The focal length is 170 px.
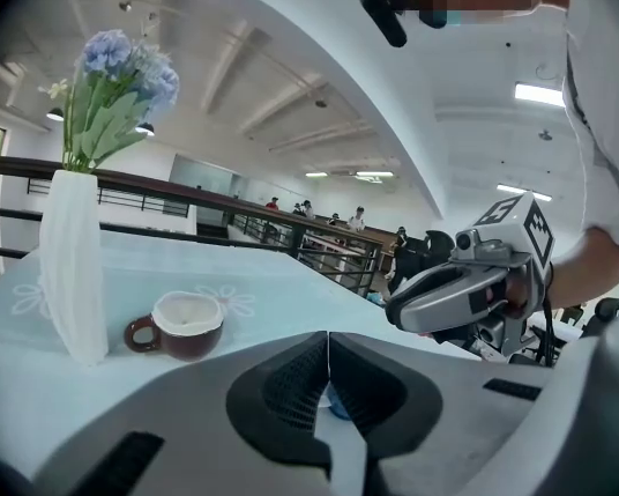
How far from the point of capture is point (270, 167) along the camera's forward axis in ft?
18.348

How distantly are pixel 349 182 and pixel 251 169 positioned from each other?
127.78 inches

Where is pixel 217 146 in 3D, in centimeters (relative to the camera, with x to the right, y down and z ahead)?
(-282.0, -303.1, 458.8)

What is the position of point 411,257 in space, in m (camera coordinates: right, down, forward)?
(1.206, 0.113, 1.862)

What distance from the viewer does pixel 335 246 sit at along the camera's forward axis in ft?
9.323

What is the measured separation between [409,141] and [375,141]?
2218 mm

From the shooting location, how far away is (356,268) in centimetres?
245.9

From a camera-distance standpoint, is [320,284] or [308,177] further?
[308,177]

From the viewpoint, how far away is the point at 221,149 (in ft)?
15.383

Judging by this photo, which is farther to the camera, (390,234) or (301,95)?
(390,234)

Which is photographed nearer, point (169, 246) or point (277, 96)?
point (169, 246)

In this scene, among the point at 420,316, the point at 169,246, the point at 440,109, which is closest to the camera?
the point at 420,316

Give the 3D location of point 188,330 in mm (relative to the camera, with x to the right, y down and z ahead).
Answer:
(-150, 100, 184)

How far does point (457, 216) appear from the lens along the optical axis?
12.150ft

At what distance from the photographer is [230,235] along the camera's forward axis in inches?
208.56

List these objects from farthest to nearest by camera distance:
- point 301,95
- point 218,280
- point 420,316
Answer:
point 301,95 → point 218,280 → point 420,316

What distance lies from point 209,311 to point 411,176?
303.9 centimetres

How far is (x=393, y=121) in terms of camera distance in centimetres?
147.4

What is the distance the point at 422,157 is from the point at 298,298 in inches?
109.59

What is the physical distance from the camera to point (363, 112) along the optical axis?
1398mm

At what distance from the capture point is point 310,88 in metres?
2.475

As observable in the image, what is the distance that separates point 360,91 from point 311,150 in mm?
4414

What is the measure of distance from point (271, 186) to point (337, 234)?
4.719 metres
